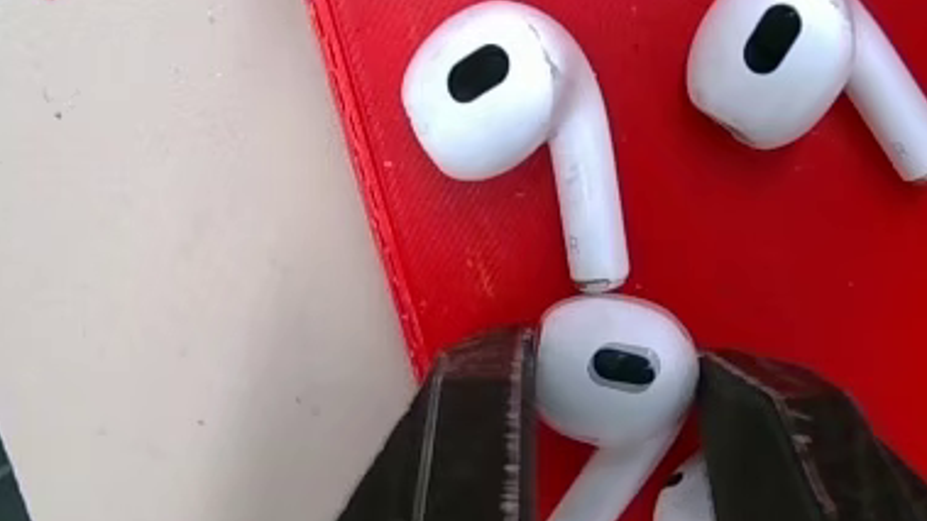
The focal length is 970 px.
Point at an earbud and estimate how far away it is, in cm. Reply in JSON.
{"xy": [497, 84], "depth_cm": 9.2}
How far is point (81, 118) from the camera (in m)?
0.11
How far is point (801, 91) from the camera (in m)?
0.10
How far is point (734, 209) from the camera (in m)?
0.11
